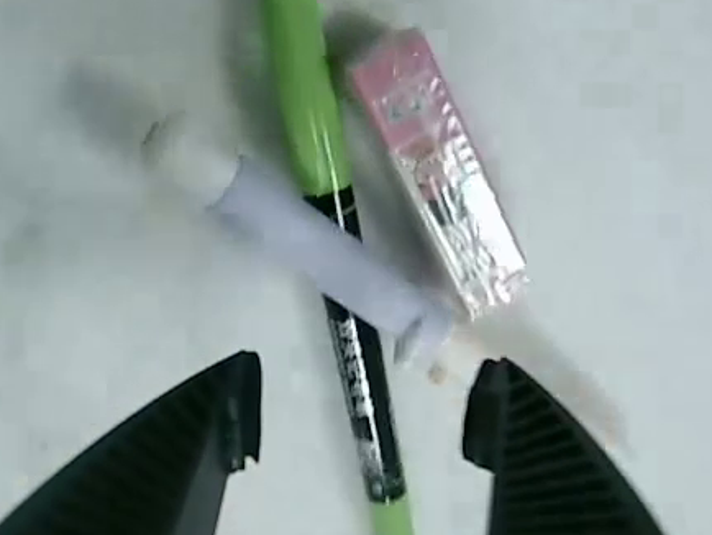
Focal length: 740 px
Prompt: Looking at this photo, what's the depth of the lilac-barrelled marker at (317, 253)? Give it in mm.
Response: 154 mm

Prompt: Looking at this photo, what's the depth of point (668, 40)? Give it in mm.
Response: 171 mm

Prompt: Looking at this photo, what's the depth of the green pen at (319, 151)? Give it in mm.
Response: 152 mm

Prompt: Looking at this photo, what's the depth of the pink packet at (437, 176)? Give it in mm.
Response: 159 mm

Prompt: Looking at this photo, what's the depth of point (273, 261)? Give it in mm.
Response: 165 mm

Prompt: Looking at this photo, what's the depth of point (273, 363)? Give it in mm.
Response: 173 mm

